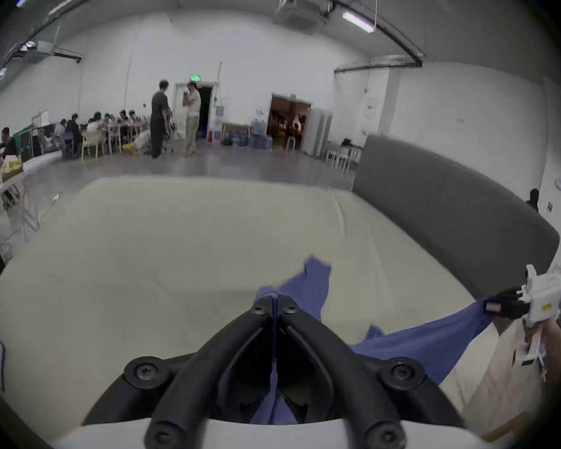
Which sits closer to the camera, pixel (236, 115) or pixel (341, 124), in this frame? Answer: Between pixel (341, 124) and pixel (236, 115), the nearer to the camera turns out to be pixel (236, 115).
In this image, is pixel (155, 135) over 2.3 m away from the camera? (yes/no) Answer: Yes
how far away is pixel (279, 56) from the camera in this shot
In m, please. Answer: Relative to the camera, pixel (279, 56) sits at a depth of 4.73 m.
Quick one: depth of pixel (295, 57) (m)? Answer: Pixel (295, 57) sits 4.89 m from the camera.
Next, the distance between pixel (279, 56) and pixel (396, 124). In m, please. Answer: The real-world distance between pixel (279, 56) and pixel (396, 124) is approximately 5.34 m.
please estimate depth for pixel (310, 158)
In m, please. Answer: Measured from the camera, pixel (310, 158) is 6.14 m away.
